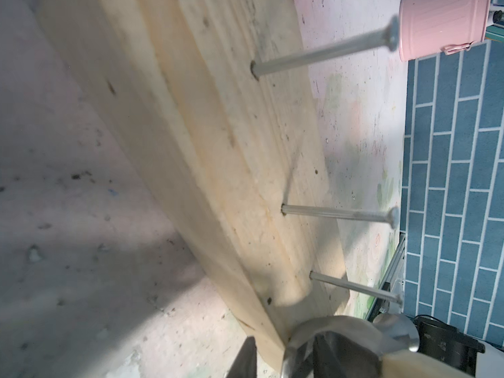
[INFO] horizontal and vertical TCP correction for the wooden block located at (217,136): 2 centimetres to the left / 8 centimetres up
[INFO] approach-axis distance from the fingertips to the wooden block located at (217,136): 1 centimetre
